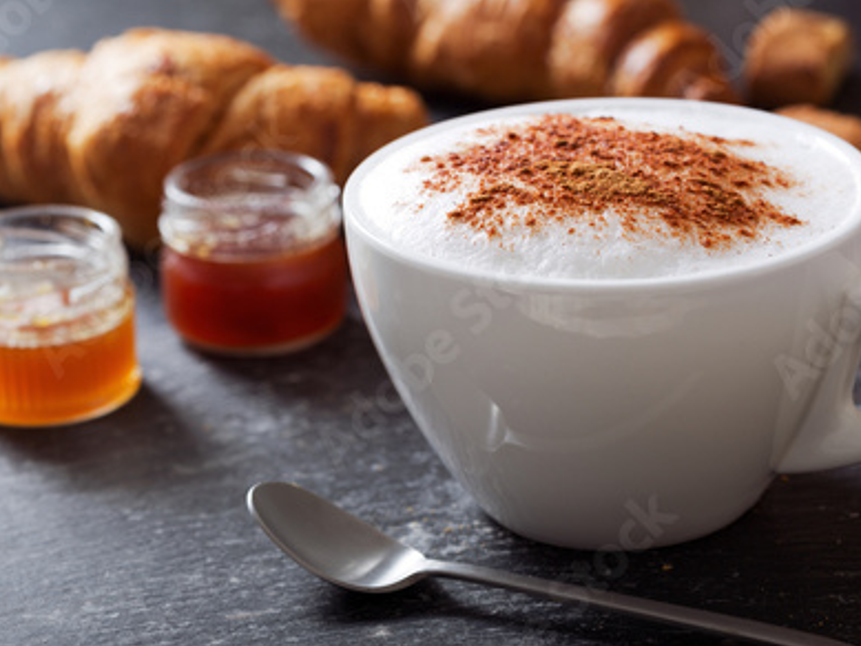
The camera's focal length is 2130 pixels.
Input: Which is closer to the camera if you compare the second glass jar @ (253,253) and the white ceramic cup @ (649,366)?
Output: white ceramic cup
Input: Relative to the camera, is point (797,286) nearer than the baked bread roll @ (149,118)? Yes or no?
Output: Yes
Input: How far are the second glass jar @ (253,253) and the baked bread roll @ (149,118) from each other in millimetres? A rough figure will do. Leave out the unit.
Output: 60
